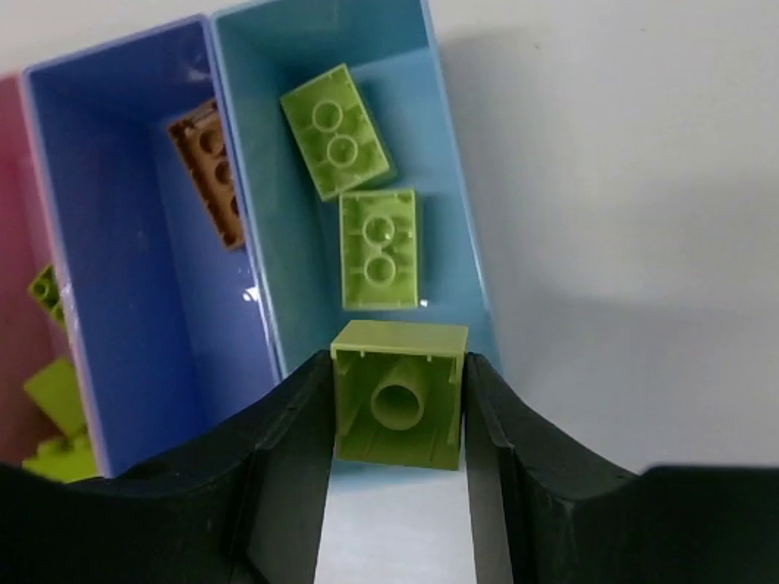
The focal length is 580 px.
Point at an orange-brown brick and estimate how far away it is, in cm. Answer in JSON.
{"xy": [209, 172], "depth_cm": 25.4}
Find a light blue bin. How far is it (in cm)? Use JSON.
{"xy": [300, 253], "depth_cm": 22.6}
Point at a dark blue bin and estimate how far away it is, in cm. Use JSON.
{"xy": [116, 282], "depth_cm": 22.9}
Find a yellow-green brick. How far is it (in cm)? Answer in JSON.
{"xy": [399, 395], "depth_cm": 13.7}
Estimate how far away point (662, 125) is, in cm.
23.9
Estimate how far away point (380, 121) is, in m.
0.254
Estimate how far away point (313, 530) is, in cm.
11.3
